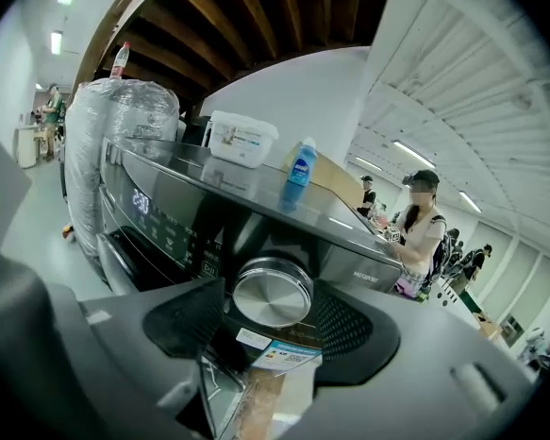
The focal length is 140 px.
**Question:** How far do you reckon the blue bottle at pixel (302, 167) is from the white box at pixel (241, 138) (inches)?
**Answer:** 6 inches

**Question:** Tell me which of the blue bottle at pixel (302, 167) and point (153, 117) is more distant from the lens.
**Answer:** Point (153, 117)

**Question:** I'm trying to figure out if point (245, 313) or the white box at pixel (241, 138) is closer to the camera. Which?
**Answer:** Point (245, 313)

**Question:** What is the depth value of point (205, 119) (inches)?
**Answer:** 36 inches

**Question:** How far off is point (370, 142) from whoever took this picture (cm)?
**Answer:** 361 centimeters

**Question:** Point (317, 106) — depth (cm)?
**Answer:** 119 centimeters

